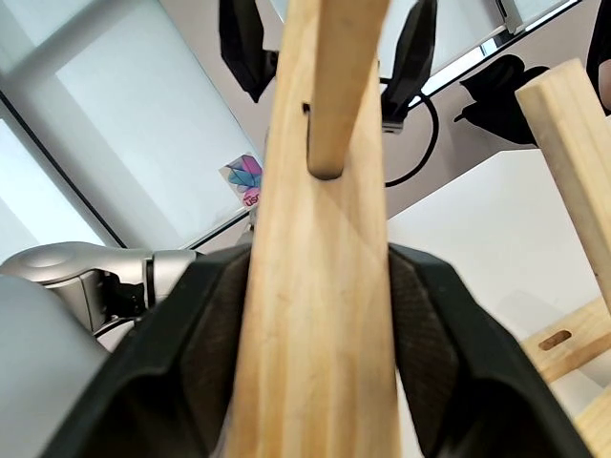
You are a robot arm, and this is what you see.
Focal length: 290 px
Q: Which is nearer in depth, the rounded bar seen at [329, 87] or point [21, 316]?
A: rounded bar seen at [329, 87]
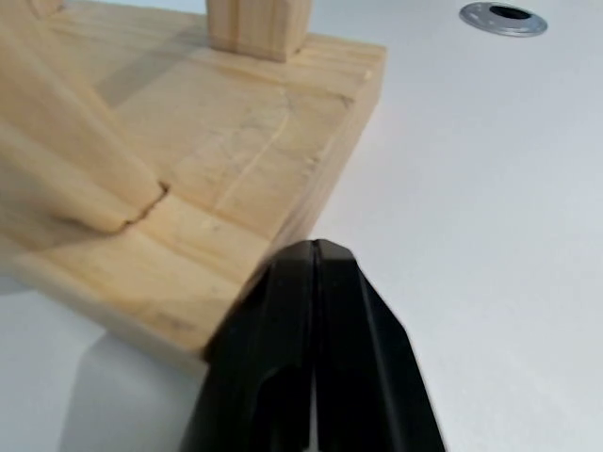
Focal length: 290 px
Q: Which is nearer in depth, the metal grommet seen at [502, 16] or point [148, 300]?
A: point [148, 300]
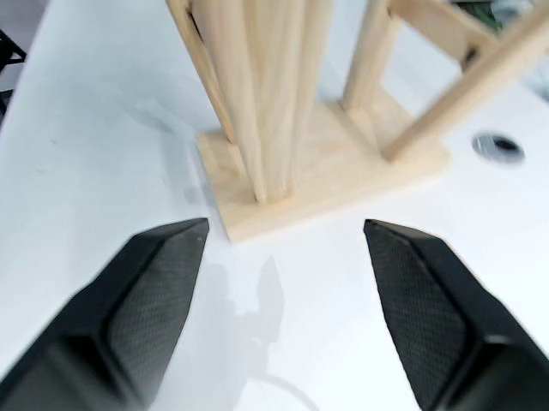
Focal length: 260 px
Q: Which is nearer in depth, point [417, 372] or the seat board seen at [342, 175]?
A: point [417, 372]
